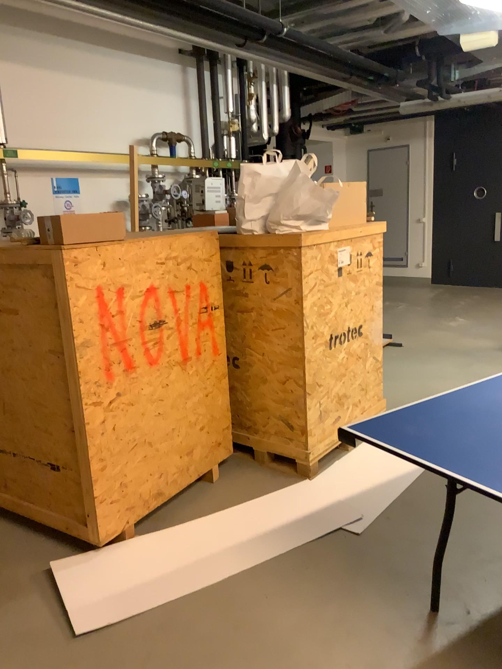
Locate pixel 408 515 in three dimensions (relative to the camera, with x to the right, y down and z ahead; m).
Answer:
(0.77, 0.92, 2.72)

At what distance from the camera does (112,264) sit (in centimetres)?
239

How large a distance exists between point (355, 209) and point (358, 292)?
54 cm

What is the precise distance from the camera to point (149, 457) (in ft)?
8.85

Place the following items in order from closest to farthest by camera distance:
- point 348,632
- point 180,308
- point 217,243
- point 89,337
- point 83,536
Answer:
point 348,632, point 89,337, point 83,536, point 180,308, point 217,243

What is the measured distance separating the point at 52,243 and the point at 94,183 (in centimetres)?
225

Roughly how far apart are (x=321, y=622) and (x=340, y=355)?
1580mm

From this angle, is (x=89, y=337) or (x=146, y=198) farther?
(x=146, y=198)

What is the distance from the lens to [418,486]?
297cm

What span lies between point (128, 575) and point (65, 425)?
688 millimetres

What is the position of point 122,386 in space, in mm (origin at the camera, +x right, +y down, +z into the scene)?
(-573, 269, 2508)

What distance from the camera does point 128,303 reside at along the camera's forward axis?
2.50 metres

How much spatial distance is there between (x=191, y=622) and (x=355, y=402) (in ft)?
5.91

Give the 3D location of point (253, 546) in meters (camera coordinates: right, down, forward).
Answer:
(0.02, 1.00, 2.53)

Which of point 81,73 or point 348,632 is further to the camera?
point 81,73

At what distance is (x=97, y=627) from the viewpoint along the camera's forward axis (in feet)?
6.86

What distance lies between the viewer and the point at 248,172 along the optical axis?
3014mm

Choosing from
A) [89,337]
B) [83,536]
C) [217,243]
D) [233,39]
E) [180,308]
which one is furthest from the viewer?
[233,39]

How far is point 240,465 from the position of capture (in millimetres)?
3369

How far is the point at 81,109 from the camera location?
421cm

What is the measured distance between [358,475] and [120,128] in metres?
3.29

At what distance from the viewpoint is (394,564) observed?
2.37 metres

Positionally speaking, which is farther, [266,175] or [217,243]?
[217,243]
